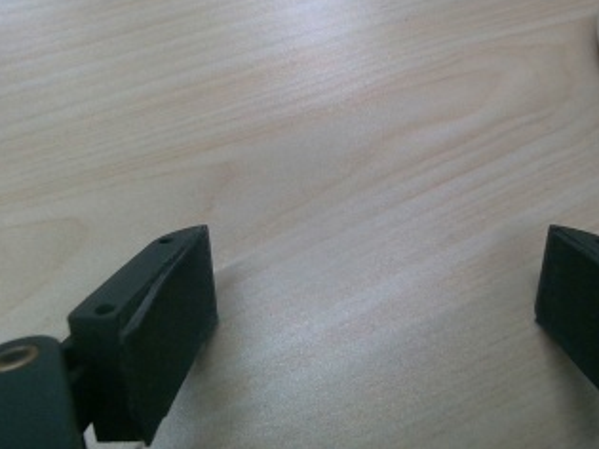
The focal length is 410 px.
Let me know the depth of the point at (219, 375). approx. 10.6 cm
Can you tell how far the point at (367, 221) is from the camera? approx. 12.2 cm
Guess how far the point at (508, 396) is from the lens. approx. 9.7 cm
